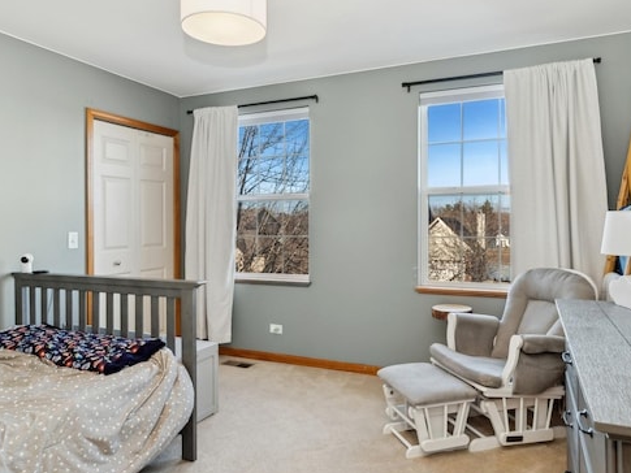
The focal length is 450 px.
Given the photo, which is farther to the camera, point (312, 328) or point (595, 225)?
point (312, 328)

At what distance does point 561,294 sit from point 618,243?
64cm

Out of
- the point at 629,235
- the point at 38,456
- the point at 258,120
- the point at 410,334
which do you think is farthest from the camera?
the point at 258,120

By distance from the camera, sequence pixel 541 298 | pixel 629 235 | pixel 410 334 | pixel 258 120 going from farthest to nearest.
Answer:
pixel 258 120 > pixel 410 334 > pixel 541 298 > pixel 629 235

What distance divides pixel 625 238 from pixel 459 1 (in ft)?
5.17

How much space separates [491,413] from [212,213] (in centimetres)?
280

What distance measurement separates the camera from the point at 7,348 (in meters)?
2.38

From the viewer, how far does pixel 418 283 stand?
3.52 metres

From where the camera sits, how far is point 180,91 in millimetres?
4288

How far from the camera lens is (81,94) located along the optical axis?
350cm

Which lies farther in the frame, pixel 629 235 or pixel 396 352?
pixel 396 352

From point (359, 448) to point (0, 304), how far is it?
2444 mm

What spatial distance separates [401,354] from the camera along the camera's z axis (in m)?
3.54

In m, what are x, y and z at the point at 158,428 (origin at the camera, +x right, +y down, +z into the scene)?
(-0.73, 0.89, 2.09)

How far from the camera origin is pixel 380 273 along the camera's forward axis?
3628 millimetres

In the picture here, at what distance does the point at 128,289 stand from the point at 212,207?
1.67 meters

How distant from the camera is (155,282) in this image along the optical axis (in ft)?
7.96

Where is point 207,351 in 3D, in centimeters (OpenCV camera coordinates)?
(-66, 71, 278)

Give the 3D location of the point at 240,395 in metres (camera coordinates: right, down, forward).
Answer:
(-0.53, 1.13, 3.18)

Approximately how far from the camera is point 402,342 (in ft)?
11.6

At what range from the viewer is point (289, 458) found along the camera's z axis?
230 centimetres

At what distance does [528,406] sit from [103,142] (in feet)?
11.6

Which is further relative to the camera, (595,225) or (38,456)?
(595,225)
